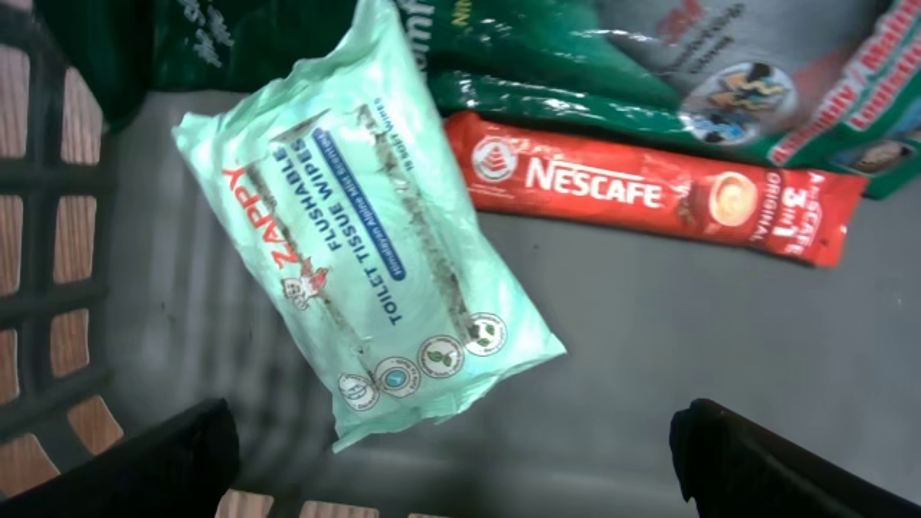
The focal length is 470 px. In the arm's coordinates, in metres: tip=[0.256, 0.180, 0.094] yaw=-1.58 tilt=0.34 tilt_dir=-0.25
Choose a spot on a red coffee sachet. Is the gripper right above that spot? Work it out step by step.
Red coffee sachet: pixel (538, 173)
Spot straight below the gripper: (444, 349)
Gap right in the picture ≈ 0.032 m
Gap up in the picture ≈ 0.055 m
Picture right, in the arm's axes = (cos(yaw), sin(yaw)) = (cos(-1.58), sin(-1.58)) = (-0.009, -1.000)
Picture up, in the arm's axes = (-sin(yaw), cos(yaw)) = (1.000, -0.009)
Move = gap right · picture right + gap up · picture up = 0.032 · (-0.009, -1.000) + 0.055 · (1.000, -0.009) = (0.055, -0.032) m
Goal = tip + move = (0.256, 0.180) + (0.055, -0.032) = (0.311, 0.148) m
Length of the move = √(0.055² + (-0.032)²) = 0.064 m
Lined up (within 0.02 m)? 0.064 ≥ 0.02, so no
